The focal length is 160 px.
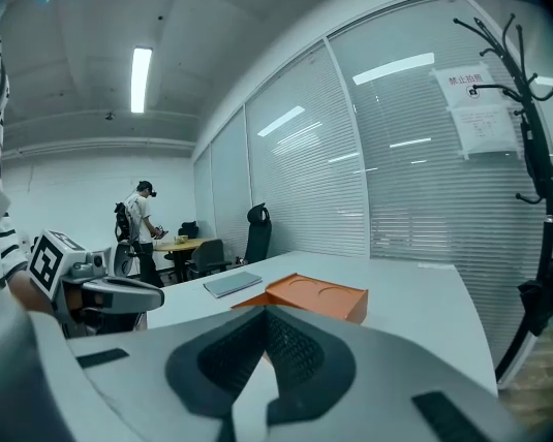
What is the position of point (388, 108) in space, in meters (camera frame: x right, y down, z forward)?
(0.622, -0.619, 0.666)

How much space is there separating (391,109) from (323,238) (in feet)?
2.904

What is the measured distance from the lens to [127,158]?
2.367m

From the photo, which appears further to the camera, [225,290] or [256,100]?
[256,100]

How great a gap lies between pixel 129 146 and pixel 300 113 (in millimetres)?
3377

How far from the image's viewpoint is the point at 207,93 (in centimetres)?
243.6

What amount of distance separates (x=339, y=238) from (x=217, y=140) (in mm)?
2234

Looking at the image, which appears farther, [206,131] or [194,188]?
[194,188]

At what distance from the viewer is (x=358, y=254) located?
34.66 inches

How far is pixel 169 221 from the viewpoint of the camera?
2.926 metres

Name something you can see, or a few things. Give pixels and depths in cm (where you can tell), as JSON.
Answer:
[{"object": "box", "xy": [308, 296], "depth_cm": 37.4}, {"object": "person", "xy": [143, 231]}]

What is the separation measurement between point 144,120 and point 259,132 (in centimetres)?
313.1

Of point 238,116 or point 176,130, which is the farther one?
point 176,130

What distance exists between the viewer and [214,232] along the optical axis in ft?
8.153

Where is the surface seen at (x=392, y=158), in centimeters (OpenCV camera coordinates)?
(61.6, -33.4, 70.6)

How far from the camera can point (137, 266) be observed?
2.463 meters

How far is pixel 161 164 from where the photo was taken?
282.4cm

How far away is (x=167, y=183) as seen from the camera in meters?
2.920
